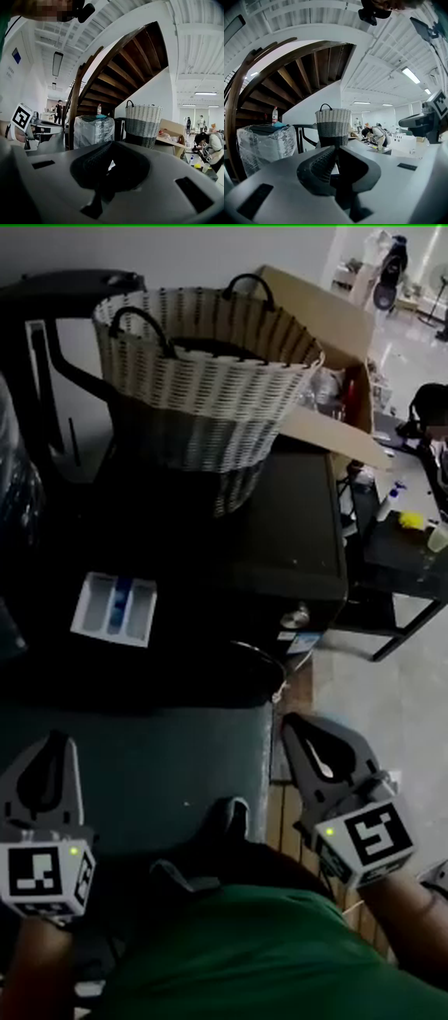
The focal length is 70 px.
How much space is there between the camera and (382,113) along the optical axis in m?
5.02

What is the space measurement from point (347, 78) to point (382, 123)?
201.66 inches

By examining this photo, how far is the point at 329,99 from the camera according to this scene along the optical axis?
200.5 cm

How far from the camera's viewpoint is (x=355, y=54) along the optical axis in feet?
3.32

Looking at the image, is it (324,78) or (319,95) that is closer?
(324,78)

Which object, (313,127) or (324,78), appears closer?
(313,127)

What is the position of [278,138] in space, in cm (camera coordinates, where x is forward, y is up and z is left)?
(45.4, -24.0, 50.8)

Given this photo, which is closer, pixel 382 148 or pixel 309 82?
pixel 382 148

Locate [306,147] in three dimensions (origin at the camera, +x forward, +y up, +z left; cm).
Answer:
(119.4, -74.5, 60.7)

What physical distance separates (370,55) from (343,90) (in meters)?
1.62

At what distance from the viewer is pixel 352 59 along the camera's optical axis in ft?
3.81

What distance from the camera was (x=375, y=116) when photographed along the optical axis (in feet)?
16.40

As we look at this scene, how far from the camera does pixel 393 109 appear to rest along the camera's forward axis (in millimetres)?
5061

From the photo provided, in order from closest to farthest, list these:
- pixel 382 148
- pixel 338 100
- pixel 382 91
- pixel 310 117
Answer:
pixel 382 148, pixel 310 117, pixel 338 100, pixel 382 91

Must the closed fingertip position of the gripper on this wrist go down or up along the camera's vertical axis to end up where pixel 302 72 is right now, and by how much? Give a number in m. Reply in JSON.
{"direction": "up", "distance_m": 0.745}

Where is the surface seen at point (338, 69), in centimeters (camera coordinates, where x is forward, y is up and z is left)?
(167.1, 120.2, -6.9)

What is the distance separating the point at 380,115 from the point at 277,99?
6.42 metres

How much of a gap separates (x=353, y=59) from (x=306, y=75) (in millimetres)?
1040

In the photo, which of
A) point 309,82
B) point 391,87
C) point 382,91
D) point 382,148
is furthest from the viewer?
point 382,91

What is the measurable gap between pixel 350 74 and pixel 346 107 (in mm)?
3016

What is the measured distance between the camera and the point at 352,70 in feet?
4.89

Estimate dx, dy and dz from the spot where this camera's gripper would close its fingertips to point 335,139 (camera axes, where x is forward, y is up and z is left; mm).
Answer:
(520, -224, 14)

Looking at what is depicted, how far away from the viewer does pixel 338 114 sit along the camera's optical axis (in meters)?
0.65

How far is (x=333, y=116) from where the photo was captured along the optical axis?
0.64m

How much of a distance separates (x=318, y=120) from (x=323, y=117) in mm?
84

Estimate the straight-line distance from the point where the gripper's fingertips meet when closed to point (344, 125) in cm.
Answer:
57.9

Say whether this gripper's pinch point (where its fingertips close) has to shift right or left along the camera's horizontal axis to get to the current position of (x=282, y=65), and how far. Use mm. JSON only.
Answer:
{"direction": "left", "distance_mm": 676}
